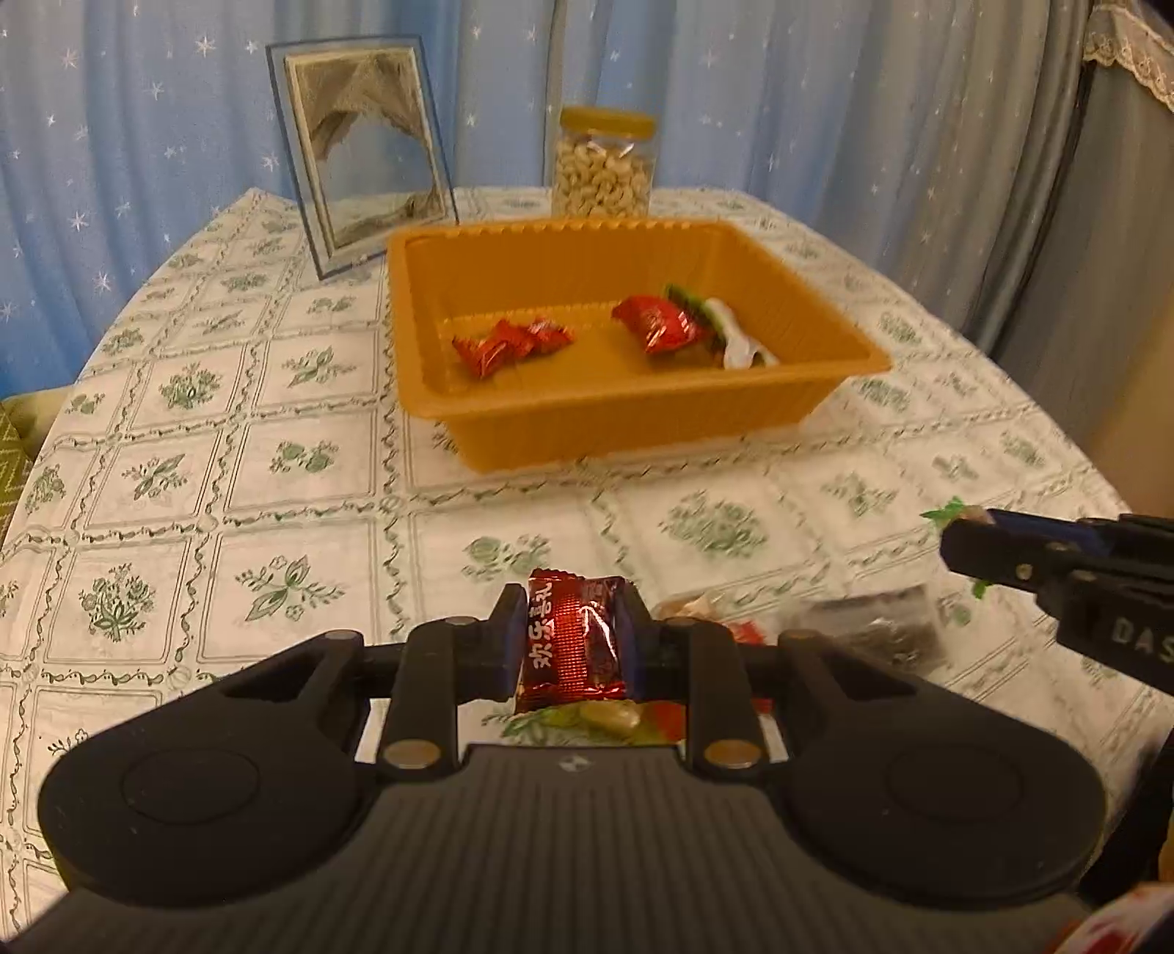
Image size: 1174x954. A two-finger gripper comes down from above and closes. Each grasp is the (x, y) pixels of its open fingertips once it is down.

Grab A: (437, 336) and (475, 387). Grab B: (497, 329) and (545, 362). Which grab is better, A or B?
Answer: B

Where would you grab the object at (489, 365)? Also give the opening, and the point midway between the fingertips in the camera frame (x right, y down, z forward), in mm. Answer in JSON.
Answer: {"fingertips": [[484, 324], [514, 384]], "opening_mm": 74, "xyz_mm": [-49, -73, 349]}

